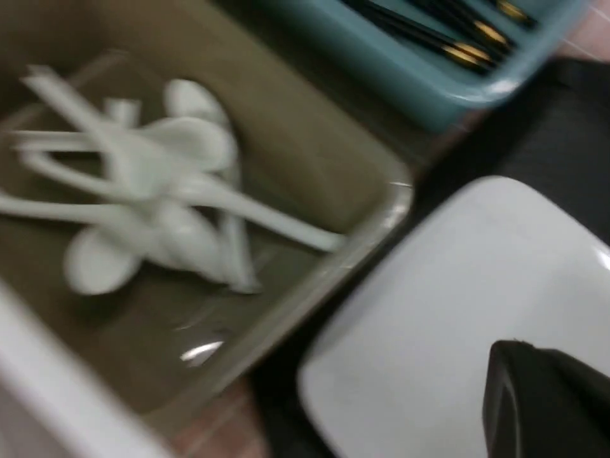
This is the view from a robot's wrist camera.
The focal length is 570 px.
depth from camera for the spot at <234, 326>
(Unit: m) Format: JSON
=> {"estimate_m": 0.393}
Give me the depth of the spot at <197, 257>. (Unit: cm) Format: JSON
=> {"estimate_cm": 39.7}
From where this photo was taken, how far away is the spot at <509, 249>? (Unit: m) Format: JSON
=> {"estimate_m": 0.418}
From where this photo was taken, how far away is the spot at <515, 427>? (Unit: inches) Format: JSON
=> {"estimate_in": 3.4}
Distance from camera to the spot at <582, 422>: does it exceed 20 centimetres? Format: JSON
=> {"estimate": false}
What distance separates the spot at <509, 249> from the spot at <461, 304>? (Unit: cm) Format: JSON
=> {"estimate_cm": 5.9}
